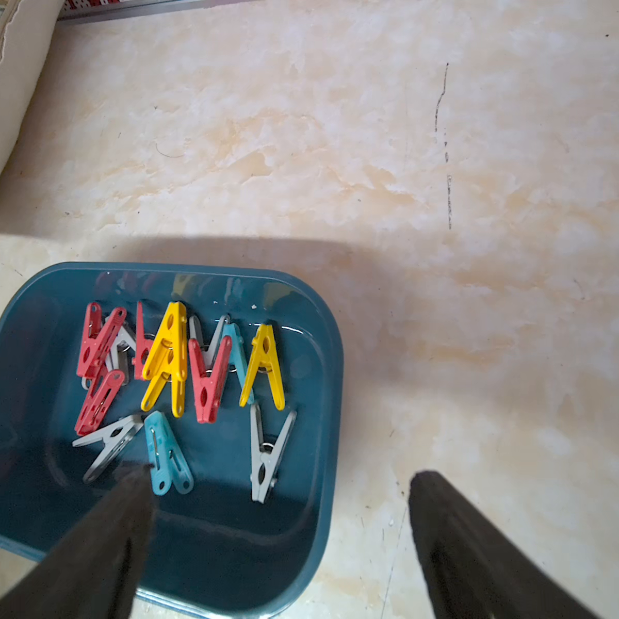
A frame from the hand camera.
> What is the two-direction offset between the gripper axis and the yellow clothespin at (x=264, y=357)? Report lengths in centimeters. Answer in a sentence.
In gripper coordinates, pointing the fingers straight at the yellow clothespin at (x=264, y=357) calls for a shift of 1 centimeter to the left and 5 centimeters down.
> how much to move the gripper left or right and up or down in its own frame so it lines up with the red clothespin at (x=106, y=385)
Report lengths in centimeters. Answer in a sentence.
To center the red clothespin at (x=106, y=385) on the tool axis, the gripper moves 13 centimeters to the left and 8 centimeters down.
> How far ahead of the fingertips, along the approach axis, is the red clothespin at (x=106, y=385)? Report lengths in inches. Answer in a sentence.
The forward distance from the fingertips along the tool axis to the red clothespin at (x=106, y=385) is 6 inches.
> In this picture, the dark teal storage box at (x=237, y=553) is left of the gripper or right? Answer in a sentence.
With the gripper as reference, the dark teal storage box at (x=237, y=553) sits to the left.
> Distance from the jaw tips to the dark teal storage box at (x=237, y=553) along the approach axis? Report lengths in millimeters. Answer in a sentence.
Measured along the approach axis, the fingertips are short of the dark teal storage box at (x=237, y=553) by 64 millimeters.
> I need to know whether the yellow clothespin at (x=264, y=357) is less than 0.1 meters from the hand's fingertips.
no
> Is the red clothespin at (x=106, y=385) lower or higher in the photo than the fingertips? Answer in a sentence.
In the photo, the red clothespin at (x=106, y=385) appears higher than the fingertips.
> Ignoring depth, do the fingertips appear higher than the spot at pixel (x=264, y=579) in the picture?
Yes.
